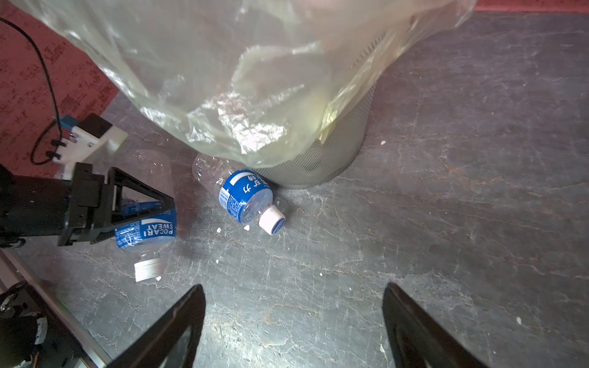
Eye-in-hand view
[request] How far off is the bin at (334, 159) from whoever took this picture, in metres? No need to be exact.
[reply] About 0.27 m from the camera.
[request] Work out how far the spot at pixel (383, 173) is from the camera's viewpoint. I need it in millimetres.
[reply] Depth: 298 mm.
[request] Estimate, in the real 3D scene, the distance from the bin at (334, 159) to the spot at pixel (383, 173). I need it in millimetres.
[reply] 82 mm or so.
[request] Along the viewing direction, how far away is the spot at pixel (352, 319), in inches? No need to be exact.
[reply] It's 10 in away.
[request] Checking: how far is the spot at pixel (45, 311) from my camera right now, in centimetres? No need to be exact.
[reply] The spot at pixel (45, 311) sits about 34 cm away.
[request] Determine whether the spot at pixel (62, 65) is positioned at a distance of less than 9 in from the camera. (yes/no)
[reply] No.
